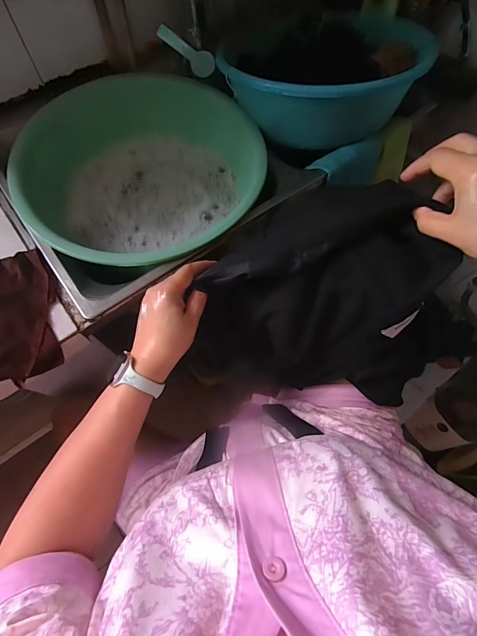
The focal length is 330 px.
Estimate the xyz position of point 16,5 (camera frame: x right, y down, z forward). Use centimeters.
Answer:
(-33.8, -47.6, 50.1)

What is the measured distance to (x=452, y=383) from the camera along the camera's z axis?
0.889 metres

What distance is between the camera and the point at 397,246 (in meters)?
0.345

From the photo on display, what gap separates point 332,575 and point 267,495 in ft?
0.260

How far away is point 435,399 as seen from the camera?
901 millimetres

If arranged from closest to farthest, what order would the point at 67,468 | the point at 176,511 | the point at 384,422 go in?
the point at 176,511, the point at 67,468, the point at 384,422

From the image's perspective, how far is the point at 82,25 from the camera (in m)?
0.565

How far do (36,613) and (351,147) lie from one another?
2.237 ft

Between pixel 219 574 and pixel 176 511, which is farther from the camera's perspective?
pixel 176 511

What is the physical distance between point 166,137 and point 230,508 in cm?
69.4

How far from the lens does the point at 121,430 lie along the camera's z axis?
0.351 metres

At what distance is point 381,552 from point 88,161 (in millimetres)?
729

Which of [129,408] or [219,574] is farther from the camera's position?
[129,408]

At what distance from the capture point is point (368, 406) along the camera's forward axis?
1.587 ft

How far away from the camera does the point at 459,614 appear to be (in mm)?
177

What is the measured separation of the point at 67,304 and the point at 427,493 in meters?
0.464

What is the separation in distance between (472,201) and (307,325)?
20.3 centimetres

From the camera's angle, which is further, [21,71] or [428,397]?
[428,397]

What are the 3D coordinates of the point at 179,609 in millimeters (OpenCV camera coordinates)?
(-38, 185, 209)

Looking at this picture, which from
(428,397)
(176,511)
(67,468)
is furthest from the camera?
(428,397)

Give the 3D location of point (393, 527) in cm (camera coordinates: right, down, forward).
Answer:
(10.4, 14.1, 22.1)

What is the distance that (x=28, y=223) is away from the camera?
494 millimetres

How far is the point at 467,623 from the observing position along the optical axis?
171mm
